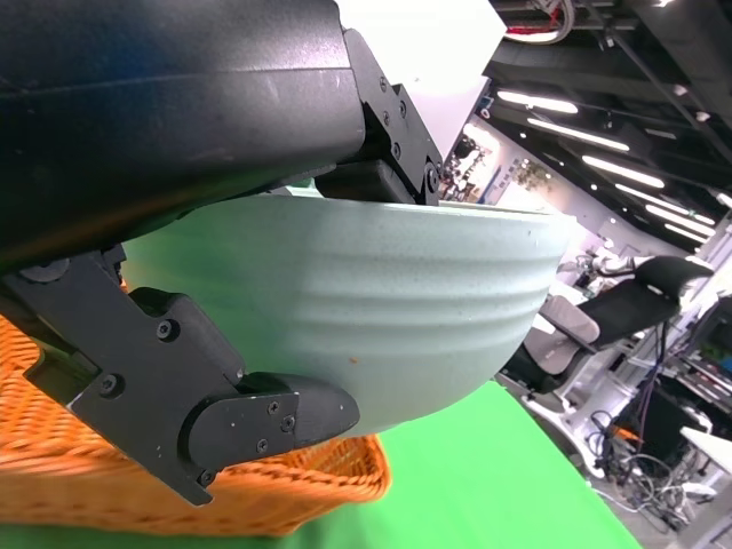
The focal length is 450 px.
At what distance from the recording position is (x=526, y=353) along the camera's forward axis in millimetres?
1866

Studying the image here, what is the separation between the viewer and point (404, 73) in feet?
4.71

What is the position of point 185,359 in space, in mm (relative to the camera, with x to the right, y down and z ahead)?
(-42, 19, 99)

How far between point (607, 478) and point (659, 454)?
0.56m

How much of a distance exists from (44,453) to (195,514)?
0.10 meters

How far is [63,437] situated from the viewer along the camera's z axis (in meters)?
0.30

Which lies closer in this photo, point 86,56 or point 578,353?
point 86,56

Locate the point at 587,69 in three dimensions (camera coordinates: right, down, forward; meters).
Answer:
(2.036, -1.970, 4.233)

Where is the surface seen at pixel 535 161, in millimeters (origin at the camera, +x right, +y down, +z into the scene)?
(2176, -1529, 6007)

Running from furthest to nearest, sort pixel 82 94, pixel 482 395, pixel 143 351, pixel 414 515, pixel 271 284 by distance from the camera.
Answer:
pixel 482 395 > pixel 414 515 > pixel 271 284 > pixel 143 351 > pixel 82 94

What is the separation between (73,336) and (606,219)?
6.52 meters

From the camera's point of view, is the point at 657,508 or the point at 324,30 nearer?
the point at 324,30

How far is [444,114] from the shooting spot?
1244 mm

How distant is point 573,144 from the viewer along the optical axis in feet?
18.62

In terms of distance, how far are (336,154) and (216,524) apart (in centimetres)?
28.8

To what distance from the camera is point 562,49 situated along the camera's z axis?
4421mm

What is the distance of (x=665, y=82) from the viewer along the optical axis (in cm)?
371.3

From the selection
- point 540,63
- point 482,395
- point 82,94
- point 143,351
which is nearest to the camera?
point 82,94

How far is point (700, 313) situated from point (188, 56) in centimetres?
273.0

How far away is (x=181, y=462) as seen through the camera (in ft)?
0.32

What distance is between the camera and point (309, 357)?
0.444 ft

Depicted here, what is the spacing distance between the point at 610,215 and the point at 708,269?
14.501 feet

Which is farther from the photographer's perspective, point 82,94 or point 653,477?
point 653,477
